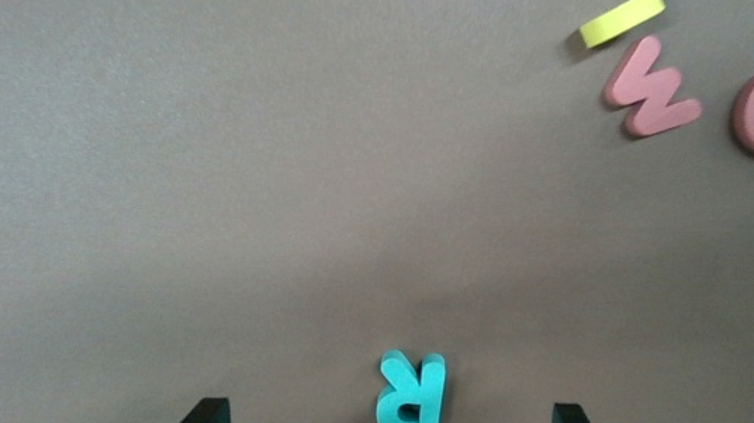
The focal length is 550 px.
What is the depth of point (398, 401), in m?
0.214
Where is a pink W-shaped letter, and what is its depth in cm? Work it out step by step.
Pixel: (633, 85)
Edge pixels: (624, 56), (670, 128)
Span in pixels = √((670 - 624)² + (128 - 56)²) = 85 px
Actual span ≈ 3.2 cm
Depth = focal length × actual span / span in pixels = 550 × 3.2 / 85 = 20.7 cm
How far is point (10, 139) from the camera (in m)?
0.194
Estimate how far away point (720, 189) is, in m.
0.211
